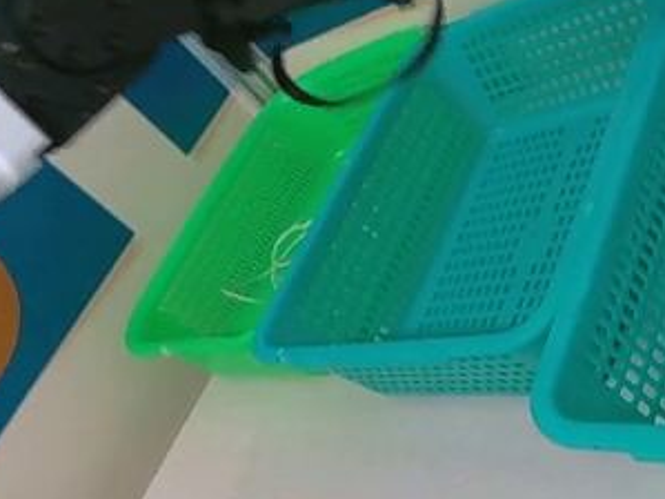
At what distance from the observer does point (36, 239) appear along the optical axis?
2.731 feet

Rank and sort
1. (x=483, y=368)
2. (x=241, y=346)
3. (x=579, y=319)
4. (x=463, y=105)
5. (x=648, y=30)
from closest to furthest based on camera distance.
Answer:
(x=579, y=319), (x=483, y=368), (x=648, y=30), (x=241, y=346), (x=463, y=105)

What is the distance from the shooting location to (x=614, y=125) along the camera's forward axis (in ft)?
1.674

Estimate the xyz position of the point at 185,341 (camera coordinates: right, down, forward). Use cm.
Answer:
(-12.1, 7.7, 72.3)

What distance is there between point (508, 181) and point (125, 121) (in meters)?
0.406

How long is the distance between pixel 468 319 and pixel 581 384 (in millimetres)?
232

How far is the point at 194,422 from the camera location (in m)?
0.837

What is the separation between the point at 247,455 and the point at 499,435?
0.851 feet

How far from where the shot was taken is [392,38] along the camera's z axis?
2.799 feet

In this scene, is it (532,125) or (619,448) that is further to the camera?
(532,125)

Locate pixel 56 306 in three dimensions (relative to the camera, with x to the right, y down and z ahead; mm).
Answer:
(-261, 55, 835)

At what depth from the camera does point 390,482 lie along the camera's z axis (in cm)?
59.8

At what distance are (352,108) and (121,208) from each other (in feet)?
0.861

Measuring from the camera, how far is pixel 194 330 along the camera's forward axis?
86.4 cm

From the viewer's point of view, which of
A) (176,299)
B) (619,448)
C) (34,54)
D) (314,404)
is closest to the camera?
(34,54)

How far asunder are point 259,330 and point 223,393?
0.225m

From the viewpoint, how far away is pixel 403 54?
85.3cm

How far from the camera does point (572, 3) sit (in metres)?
0.673

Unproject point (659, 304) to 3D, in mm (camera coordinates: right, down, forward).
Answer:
(177, 30, 466)

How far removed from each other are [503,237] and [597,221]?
0.222 m

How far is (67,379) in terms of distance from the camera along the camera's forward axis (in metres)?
0.834

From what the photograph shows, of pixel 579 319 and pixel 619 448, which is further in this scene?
pixel 579 319

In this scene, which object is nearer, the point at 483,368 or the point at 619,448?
the point at 619,448
